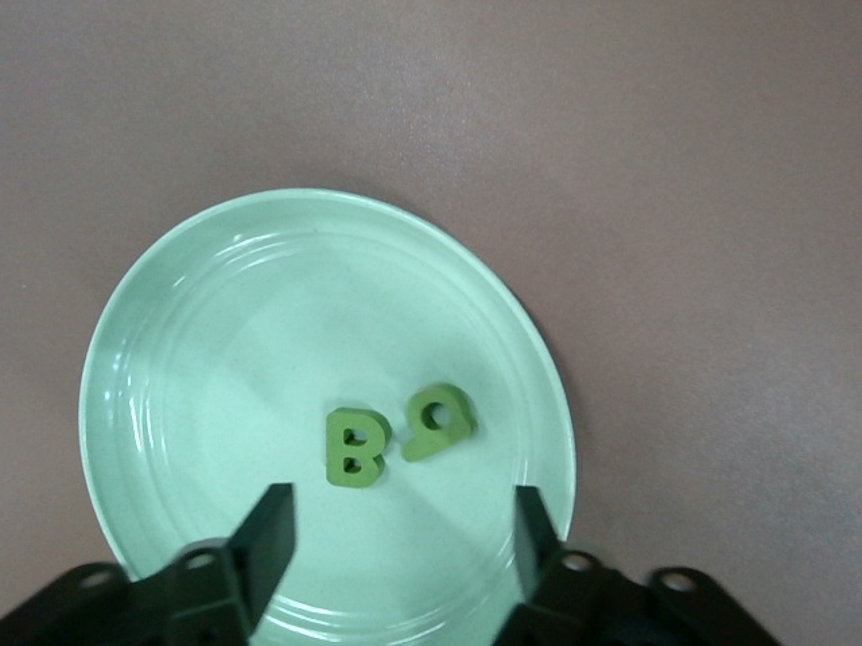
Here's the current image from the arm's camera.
viewer distance to the green letter at (357,434) (mm) ... 213
width of the green letter at (357,434) in scene (mm) ... 23
